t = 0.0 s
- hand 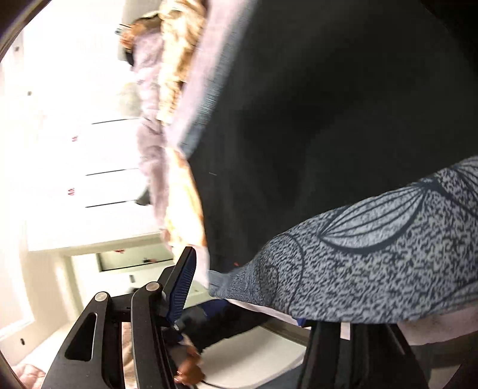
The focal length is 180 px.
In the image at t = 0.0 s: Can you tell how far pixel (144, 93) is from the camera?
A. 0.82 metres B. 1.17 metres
A. 0.82 metres
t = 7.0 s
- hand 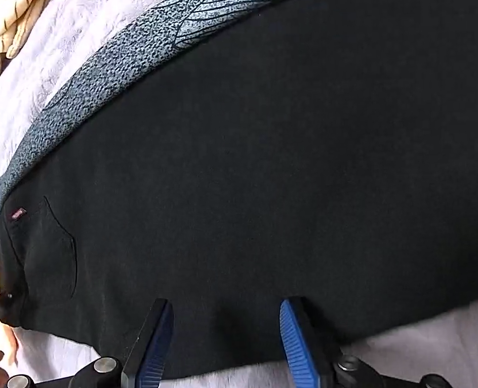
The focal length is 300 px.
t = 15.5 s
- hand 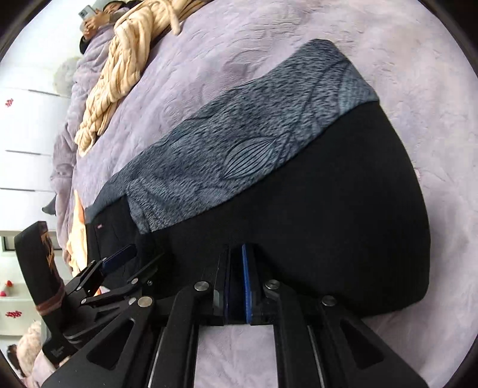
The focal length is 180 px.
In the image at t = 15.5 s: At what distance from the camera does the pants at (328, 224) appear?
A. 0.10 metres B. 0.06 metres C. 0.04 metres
A. 0.10 metres
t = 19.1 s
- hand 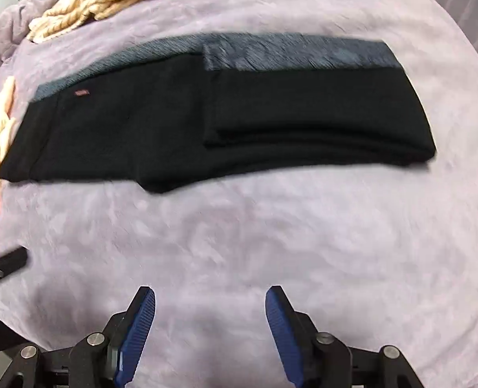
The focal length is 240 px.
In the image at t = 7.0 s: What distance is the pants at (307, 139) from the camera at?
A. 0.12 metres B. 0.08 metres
A. 0.12 metres
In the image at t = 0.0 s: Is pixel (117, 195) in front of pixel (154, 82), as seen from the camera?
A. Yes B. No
B. No
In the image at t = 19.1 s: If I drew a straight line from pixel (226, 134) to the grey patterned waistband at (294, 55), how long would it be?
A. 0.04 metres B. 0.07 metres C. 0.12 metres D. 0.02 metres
C. 0.12 metres
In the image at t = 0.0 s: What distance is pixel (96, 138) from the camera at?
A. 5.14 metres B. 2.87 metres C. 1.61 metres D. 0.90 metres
C. 1.61 metres
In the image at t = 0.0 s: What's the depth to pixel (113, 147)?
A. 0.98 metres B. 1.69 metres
B. 1.69 metres
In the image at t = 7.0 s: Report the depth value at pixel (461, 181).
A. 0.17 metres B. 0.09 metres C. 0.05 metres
B. 0.09 metres
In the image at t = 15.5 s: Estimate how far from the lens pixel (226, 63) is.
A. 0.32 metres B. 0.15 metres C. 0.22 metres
B. 0.15 metres
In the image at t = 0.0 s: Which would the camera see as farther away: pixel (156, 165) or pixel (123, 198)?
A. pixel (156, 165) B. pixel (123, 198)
B. pixel (123, 198)
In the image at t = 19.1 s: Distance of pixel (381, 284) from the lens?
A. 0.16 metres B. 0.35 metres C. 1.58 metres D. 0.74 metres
A. 0.16 metres
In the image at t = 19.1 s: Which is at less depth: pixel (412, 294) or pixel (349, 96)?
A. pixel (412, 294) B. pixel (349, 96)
A. pixel (412, 294)
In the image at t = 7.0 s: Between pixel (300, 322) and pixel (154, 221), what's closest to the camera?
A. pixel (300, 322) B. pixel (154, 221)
A. pixel (300, 322)
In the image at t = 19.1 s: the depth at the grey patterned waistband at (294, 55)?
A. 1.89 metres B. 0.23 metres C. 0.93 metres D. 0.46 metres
B. 0.23 metres
